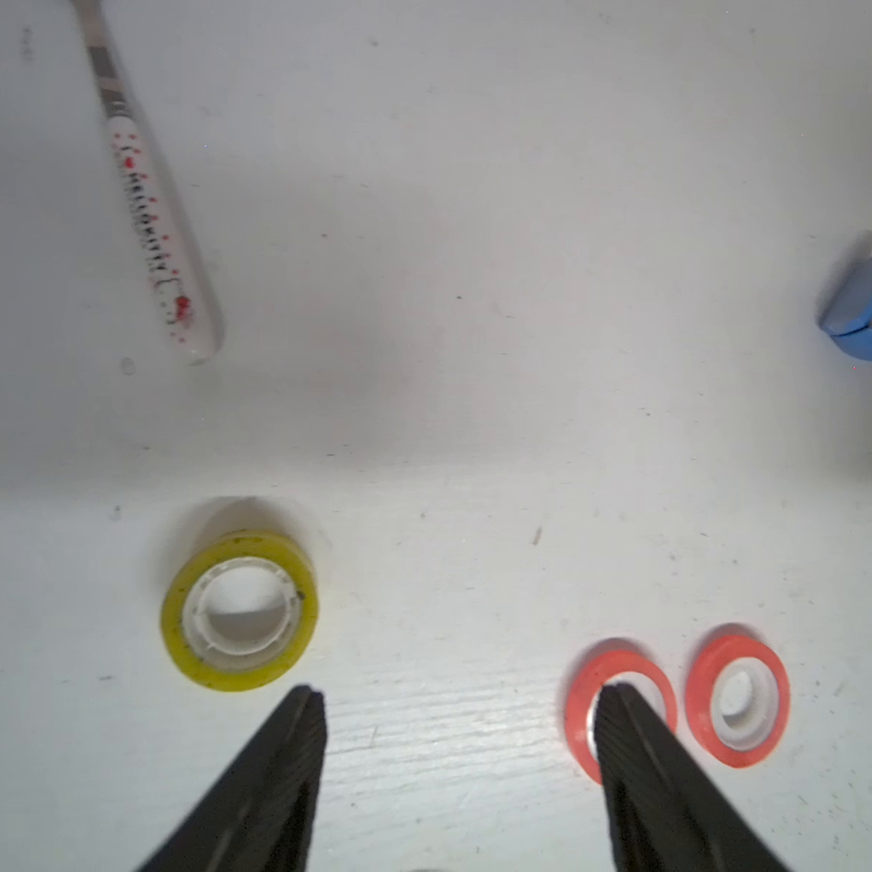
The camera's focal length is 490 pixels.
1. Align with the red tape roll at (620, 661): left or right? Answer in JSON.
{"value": "right"}
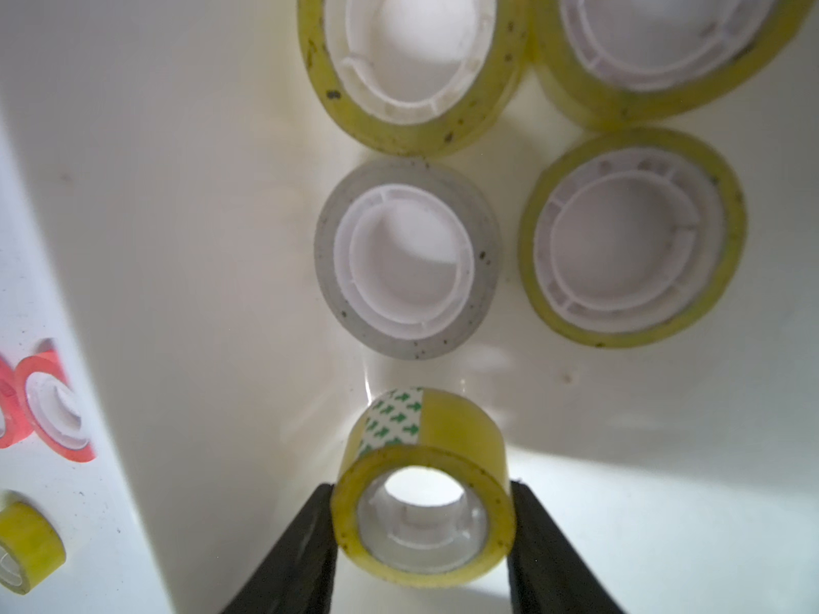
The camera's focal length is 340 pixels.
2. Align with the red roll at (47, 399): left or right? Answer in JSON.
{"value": "left"}
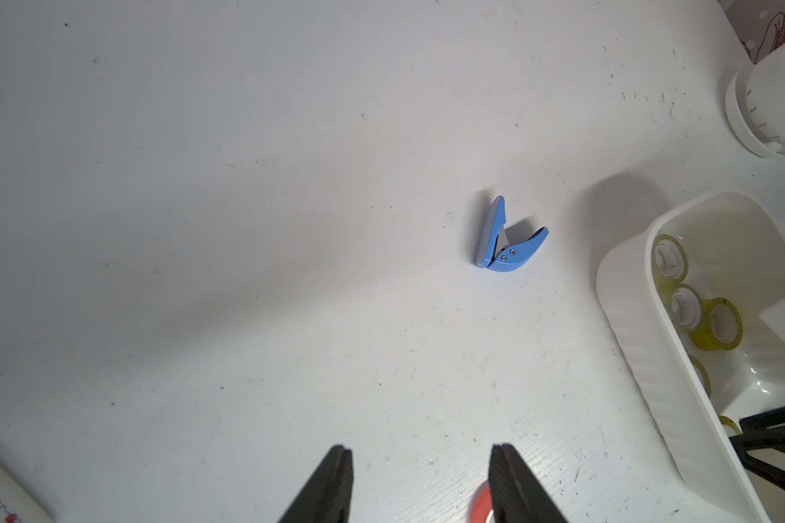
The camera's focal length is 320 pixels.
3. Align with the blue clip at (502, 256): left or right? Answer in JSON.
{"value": "right"}
